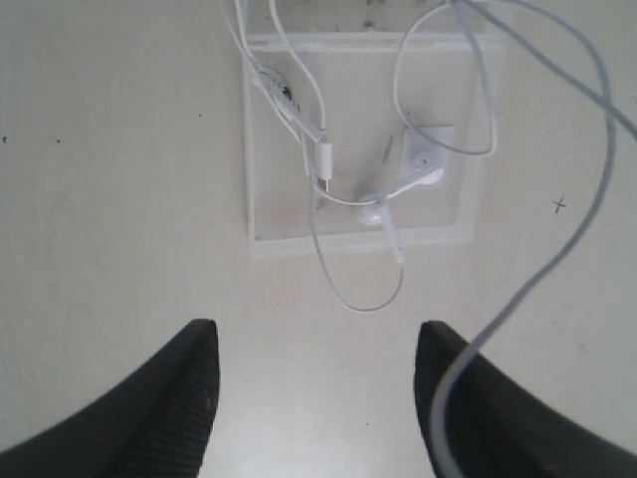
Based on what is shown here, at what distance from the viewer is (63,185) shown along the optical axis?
0.206m

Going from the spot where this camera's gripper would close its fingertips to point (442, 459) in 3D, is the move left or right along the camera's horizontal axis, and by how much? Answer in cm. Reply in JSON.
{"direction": "right", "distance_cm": 2.6}

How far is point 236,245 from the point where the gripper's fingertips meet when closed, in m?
0.121

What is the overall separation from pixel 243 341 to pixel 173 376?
173 mm

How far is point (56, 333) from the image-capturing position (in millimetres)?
232

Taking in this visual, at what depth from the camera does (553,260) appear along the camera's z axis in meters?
0.277

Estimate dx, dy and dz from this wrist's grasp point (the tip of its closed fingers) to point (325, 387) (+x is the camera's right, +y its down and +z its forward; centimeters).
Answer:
(0.6, 6.4, 16.1)

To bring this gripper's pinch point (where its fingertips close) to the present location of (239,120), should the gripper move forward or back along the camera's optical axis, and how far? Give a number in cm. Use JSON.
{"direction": "forward", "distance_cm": 9.0}

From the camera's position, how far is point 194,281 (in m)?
0.236

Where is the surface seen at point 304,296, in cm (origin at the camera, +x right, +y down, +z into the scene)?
(-0.7, 4.0, 25.3)

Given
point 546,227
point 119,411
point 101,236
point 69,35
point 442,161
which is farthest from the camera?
point 546,227

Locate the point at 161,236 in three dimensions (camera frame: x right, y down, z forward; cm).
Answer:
(-7.1, 0.8, 22.4)

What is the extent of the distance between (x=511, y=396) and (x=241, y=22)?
16.5 cm

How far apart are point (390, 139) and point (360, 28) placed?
0.051 metres

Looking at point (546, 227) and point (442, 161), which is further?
point (546, 227)

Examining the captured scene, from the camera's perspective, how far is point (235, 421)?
277 mm

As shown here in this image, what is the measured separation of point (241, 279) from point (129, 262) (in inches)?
2.04

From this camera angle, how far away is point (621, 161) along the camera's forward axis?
264 mm

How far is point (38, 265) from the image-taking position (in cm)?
21.7

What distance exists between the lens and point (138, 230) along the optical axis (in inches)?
8.68

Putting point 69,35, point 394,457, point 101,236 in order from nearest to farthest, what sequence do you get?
point 69,35 < point 101,236 < point 394,457

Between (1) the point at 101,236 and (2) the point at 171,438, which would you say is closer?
(2) the point at 171,438

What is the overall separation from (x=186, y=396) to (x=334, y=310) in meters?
0.172

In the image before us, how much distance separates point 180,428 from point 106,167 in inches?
5.73

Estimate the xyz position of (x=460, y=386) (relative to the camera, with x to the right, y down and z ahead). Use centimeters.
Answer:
(2.6, 3.1, 9.0)

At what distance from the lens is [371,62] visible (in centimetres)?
21.2

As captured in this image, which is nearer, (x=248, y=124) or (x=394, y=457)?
(x=248, y=124)
